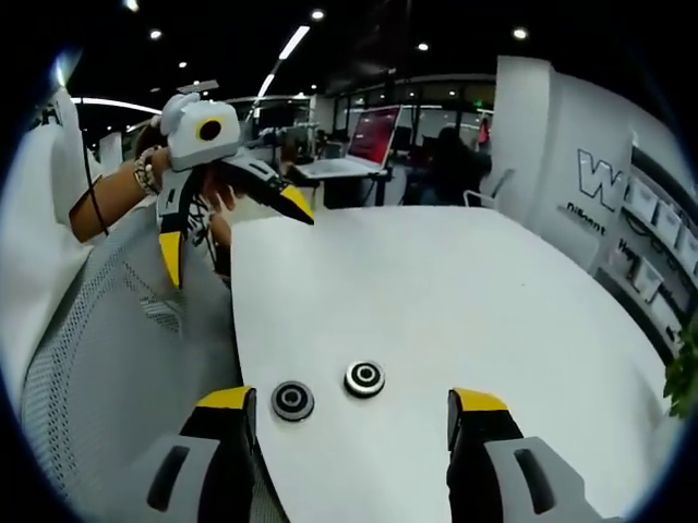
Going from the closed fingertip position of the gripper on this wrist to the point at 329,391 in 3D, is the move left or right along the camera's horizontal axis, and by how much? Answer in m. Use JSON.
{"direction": "left", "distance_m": 0.028}

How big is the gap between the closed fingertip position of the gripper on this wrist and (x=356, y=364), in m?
0.116

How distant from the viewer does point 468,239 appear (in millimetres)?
618

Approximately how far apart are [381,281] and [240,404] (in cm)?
33.7

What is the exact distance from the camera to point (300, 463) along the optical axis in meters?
0.157

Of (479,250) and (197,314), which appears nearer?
(197,314)

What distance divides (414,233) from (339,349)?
418 mm

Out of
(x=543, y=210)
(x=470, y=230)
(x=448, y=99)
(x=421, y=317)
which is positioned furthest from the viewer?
(x=448, y=99)

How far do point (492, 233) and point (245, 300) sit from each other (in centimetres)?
77.8

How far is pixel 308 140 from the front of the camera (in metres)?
3.356

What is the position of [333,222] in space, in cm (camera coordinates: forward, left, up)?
(58.9, 4.9, 14.2)

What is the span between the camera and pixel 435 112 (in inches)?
111.35

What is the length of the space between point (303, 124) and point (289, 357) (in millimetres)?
3934

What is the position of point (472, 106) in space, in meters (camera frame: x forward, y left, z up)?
(2.260, -1.710, 2.429)

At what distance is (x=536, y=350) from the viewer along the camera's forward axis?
11.17 inches

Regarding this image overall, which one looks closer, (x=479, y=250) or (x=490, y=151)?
(x=479, y=250)

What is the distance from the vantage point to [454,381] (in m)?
0.244

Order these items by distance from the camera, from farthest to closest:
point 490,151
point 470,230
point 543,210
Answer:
1. point 490,151
2. point 543,210
3. point 470,230

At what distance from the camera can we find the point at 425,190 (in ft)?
6.371

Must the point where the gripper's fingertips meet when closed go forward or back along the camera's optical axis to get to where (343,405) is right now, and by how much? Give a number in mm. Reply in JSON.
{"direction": "forward", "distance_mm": 88}

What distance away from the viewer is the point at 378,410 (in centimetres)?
21.2

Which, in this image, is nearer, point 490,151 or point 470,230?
point 470,230

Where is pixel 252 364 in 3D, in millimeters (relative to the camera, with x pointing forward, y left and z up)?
(240, 117, -103)

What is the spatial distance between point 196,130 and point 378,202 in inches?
30.69

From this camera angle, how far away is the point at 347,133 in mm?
4450

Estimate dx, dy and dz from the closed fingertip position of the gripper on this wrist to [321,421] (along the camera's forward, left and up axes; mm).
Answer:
(72, 35, -82)

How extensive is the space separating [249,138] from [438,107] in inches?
136.72
